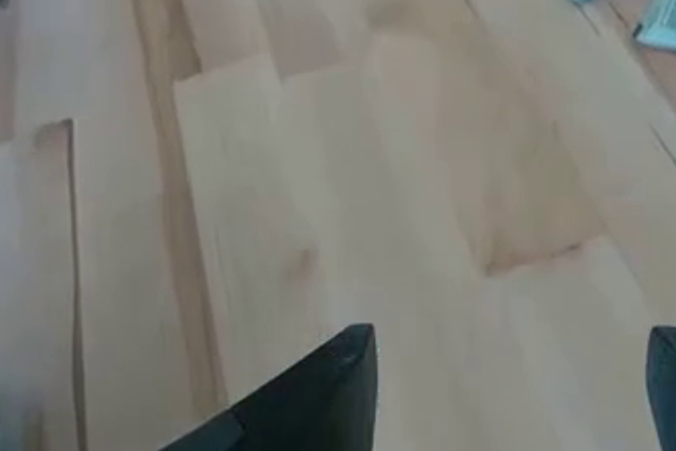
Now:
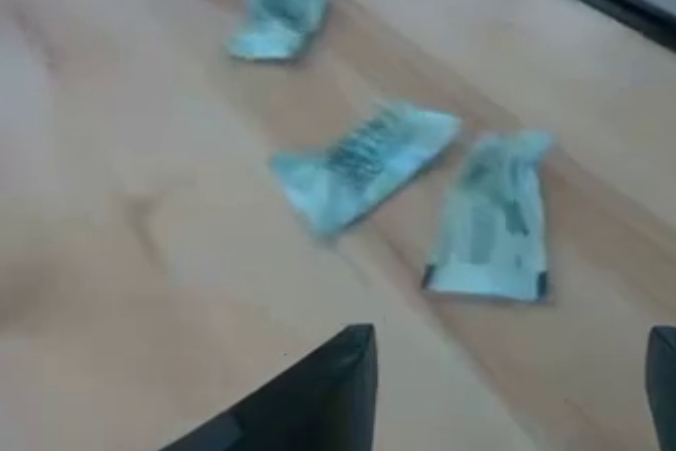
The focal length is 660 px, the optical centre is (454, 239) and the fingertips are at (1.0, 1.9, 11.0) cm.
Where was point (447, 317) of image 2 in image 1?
[645, 56]
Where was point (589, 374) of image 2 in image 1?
out of view
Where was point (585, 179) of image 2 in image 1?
out of view
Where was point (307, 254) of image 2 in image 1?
[563, 11]
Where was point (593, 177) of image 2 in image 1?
out of view
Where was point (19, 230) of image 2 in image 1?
out of view
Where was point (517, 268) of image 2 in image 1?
out of view
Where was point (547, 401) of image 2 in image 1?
out of view
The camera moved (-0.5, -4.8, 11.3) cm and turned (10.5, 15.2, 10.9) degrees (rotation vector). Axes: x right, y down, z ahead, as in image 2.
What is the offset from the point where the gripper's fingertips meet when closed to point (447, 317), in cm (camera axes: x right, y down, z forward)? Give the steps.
In image 1: (645, 56)
Lens distortion: small
With the camera's turn undone = (645, 56) rotated by (-10.5, -15.2, -10.9) degrees = (438, 171)
Disparity in y = 171 − 317 = -146 px
Pixels from centre = 171 − 239 = -68 px
Depth = (focal length × move down − pixels from centre × move ahead) ÷ disparity = (660 × (-4.8) − (-68) × 11.3) ÷ (-146) = (-3168 − (-768.4)) ÷ (-146) = -2399.6 ÷ (-146) = 16.4 cm
Right of the camera = (x − centre x) × depth ÷ focal length = (447 − 454) × 16.4 ÷ 660 = -0.2 cm
Down from the camera = (y − centre y) × depth ÷ focal length = (317 − 239) × 16.4 ÷ 660 = 1.9 cm
Offset = (right, down, depth) − fingertips = (-0.2, 1.9, 16.4) − (1.0, 1.9, 11.0) = (-1.2, 0.0, 5.4) cm
Is that point where the fingertips would close? no
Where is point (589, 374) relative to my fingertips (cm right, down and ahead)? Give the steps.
In image 1: out of view, so can't triangulate
Depth ≈ 15.2 cm
Right of the camera = (x − centre x) × depth ÷ focal length = (589 − 454) × 15.2 ÷ 660 = 3.1 cm
Down from the camera = (y − centre y) × depth ÷ focal length = (374 − 239) × 15.2 ÷ 660 = 3.1 cm
Offset = (right, down, depth) − fingertips = (3.1, 3.1, 15.2) − (1.0, 1.9, 11.0) = (2.1, 1.2, 4.2) cm
Is that point where the fingertips would close? no
